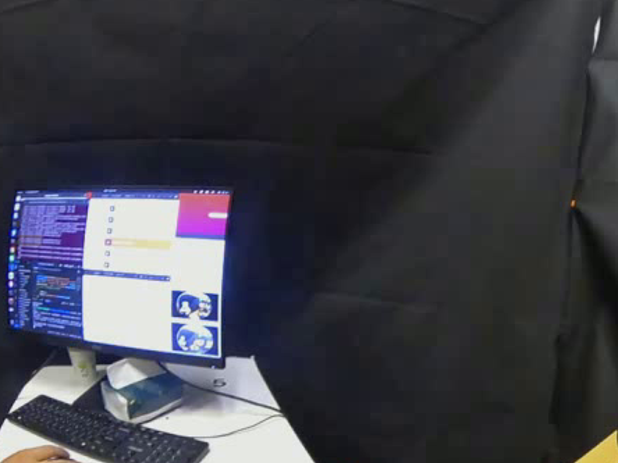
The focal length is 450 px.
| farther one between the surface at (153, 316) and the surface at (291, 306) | the surface at (291, 306) |
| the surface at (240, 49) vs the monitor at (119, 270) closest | the monitor at (119, 270) |
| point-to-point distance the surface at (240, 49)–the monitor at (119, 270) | 484mm |
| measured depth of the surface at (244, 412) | 663mm |
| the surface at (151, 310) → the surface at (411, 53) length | 691mm |
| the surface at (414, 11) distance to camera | 794mm |
